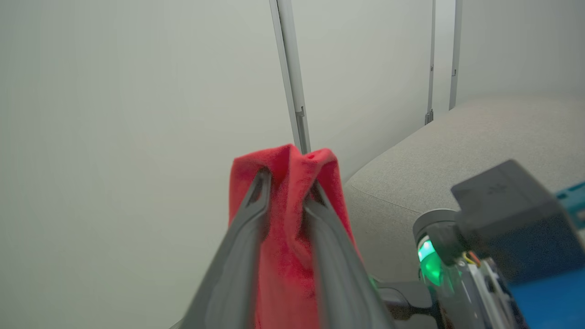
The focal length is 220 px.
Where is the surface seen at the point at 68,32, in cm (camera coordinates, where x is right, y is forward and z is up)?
(-37.9, 35.6, 21.2)

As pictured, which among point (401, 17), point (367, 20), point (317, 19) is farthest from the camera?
point (401, 17)

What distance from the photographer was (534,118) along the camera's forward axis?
0.64 meters

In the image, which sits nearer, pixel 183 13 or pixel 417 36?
pixel 183 13

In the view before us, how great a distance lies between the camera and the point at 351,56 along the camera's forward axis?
0.85m

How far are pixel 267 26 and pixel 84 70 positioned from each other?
0.42 m

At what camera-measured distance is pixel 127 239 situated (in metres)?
0.47

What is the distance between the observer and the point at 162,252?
522 mm

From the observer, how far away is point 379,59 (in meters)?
0.97

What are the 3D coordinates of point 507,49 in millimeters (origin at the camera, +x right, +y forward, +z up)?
(1053, 1034, 530)

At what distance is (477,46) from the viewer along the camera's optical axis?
113.7 cm

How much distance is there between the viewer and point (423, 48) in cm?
122.0

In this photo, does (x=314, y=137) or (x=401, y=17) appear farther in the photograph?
(x=401, y=17)

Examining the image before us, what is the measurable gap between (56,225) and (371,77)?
1.07 meters

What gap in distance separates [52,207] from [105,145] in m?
0.14

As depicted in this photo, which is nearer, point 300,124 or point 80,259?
point 80,259

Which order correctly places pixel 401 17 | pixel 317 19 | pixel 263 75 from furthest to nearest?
pixel 401 17, pixel 317 19, pixel 263 75

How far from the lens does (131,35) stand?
1.363 feet

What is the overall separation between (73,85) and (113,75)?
0.211 feet

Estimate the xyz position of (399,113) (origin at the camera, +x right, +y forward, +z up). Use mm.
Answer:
(572, 1182, 236)

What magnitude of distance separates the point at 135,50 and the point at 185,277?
0.54 meters

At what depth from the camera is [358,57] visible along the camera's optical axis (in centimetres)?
87.5

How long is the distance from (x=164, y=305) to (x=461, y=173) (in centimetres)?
75.8
